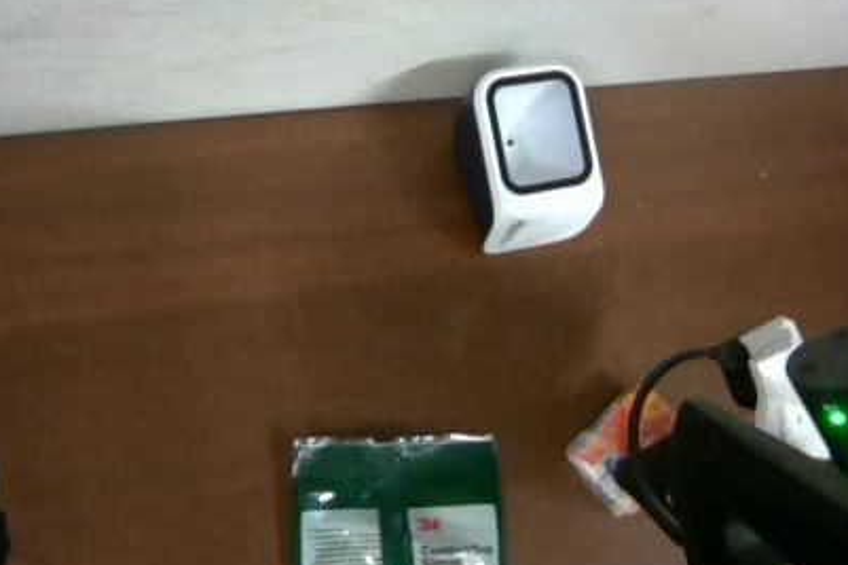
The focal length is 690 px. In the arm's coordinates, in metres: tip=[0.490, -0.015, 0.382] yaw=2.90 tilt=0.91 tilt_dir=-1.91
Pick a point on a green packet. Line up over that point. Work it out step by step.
Green packet: pixel (396, 498)
Going straight down, the gripper lands at: (260, 511)
Error right in the image ≈ 0.088 m
Error up in the image ≈ 0.009 m
Image right, in the arm's axes = (cos(yaw), sin(yaw)) = (cos(2.90), sin(2.90)) = (-0.971, 0.239)
Image up, in the arm's axes = (-sin(yaw), cos(yaw)) = (-0.239, -0.971)
Move = error right · image right + error up · image up = 0.088 · (-0.971, 0.239) + 0.009 · (-0.239, -0.971) = (-0.088, 0.012) m
Goal = tip + move = (0.490, -0.015) + (-0.088, 0.012) = (0.402, -0.003) m
Length of the move = √((-0.088)² + 0.012²) = 0.089 m
Lined up already (within 0.02 m)? 0.089 ≥ 0.02, so no
